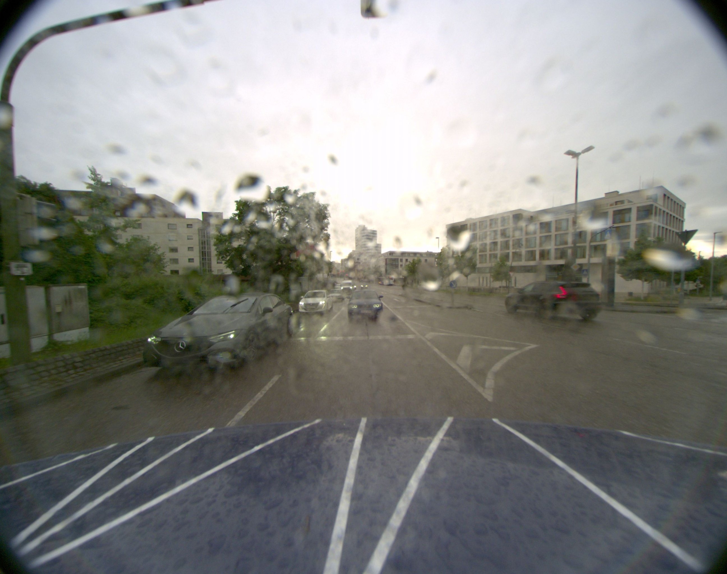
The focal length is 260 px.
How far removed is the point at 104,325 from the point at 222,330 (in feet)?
15.8

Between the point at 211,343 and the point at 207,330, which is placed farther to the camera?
the point at 207,330

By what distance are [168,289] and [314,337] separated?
7.45 meters

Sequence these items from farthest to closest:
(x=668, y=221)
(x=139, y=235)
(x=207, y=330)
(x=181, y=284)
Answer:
(x=668, y=221), (x=139, y=235), (x=181, y=284), (x=207, y=330)

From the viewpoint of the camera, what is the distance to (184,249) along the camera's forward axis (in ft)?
198

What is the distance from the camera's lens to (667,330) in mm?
8705

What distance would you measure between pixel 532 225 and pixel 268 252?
6707cm

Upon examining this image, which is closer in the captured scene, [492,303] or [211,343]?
[211,343]

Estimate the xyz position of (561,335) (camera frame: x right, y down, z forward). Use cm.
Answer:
(621, 145, 808)

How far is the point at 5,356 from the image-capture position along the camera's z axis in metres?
4.99

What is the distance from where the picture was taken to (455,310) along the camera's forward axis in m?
15.8

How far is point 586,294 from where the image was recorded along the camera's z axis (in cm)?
910

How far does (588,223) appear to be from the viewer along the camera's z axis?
54.8 meters

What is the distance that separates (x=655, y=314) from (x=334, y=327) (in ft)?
50.4

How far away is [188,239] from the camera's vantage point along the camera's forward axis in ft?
199

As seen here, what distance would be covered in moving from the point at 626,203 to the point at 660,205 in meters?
5.52

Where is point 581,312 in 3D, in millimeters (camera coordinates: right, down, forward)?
(7592, 813, 8950)

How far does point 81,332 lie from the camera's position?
640 cm

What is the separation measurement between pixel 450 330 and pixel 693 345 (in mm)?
6024

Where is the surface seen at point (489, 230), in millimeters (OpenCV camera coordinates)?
(35771, -16990, 73355)

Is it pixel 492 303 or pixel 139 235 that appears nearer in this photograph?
pixel 492 303

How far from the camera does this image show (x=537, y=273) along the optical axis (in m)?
65.2

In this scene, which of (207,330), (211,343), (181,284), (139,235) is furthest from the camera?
(139,235)
